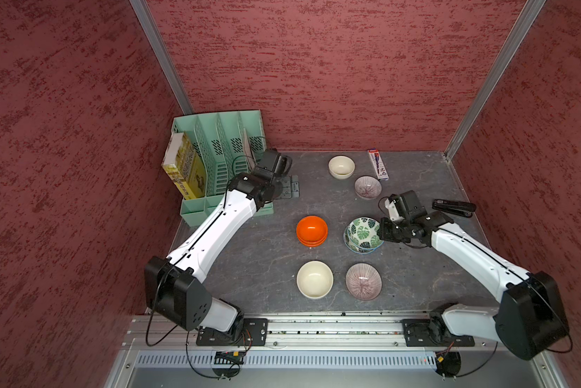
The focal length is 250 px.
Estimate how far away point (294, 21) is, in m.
0.813
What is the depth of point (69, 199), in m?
0.573
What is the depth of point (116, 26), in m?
0.707
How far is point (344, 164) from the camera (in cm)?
113.0
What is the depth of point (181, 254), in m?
0.435
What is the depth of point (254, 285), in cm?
83.9
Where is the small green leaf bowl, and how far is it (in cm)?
(361, 236), 87.9 cm
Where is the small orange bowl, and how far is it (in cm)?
(311, 230), 95.4 cm
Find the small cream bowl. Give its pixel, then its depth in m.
(341, 167), 1.129 m
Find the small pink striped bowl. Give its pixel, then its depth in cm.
(366, 187), 108.4 cm
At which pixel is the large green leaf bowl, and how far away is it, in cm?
(361, 240), 86.4 cm
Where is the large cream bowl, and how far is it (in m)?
(315, 279), 0.839 m
